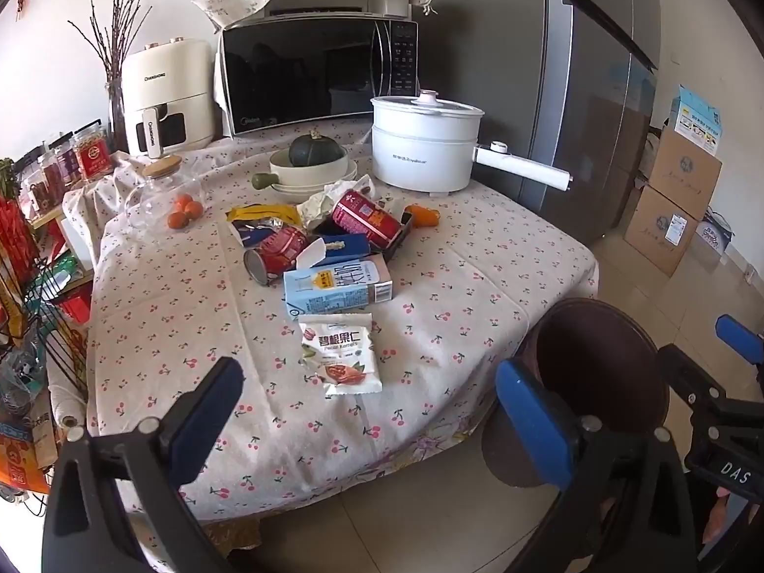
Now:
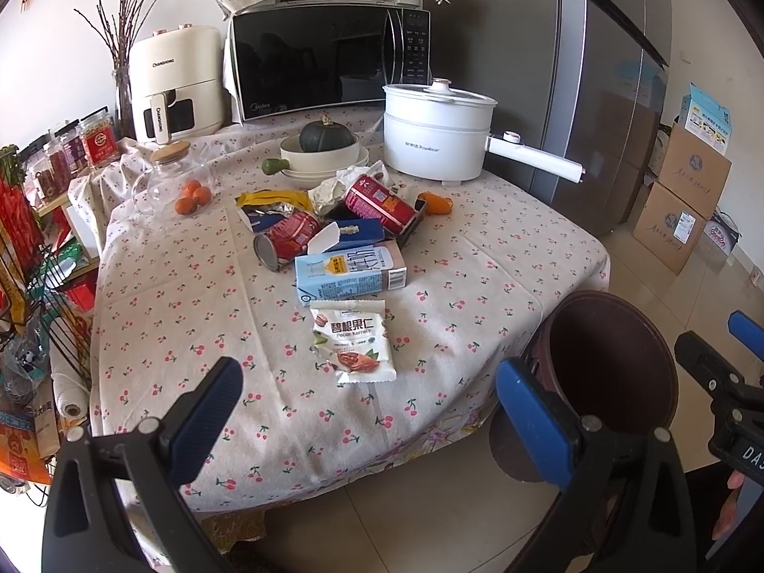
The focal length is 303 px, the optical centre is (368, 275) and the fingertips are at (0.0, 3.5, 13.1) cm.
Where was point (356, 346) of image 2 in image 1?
[343, 359]
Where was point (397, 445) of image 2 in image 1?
[387, 454]
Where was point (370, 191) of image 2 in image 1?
[357, 205]
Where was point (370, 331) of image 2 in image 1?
[357, 344]
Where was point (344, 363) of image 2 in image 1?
[331, 375]
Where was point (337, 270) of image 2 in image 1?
[325, 285]
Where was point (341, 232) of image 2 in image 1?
[328, 248]
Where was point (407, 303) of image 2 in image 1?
[394, 316]
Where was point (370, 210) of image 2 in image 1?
[356, 225]
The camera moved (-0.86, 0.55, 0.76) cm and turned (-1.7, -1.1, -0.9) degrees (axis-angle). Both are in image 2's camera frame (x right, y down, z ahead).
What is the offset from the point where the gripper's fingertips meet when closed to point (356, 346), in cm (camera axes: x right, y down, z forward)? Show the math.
In image 1: (343, 359)
Lens distortion: small
Corrected for the turn = (343, 359) rotated by (1.7, 1.1, 0.9) degrees = (348, 349)
Parallax in x = 348 - 356 = -8 px, too small to triangulate
Depth: about 28.5 cm
Right of the camera = (x - centre x) * depth / focal length = (356 - 368) * 28.5 / 303 = -1.1 cm
Down from the camera = (y - centre y) * depth / focal length = (346 - 275) * 28.5 / 303 = 6.7 cm
Offset = (right, down, depth) - fingertips = (-1.1, 6.7, 28.5) - (0.0, 3.5, 13.1) = (-1.1, 3.2, 15.4) cm
Between the fingers? no
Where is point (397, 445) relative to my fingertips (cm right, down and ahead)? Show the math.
In image 1: (387, 454)
Lens distortion: too large to triangulate
Depth: about 25.6 cm
Right of the camera: about 2.8 cm
Down from the camera: about 16.3 cm
Offset = (right, down, depth) - fingertips = (2.8, 16.3, 25.6) - (0.0, 3.5, 13.1) = (2.8, 12.8, 12.5) cm
Between the fingers? no
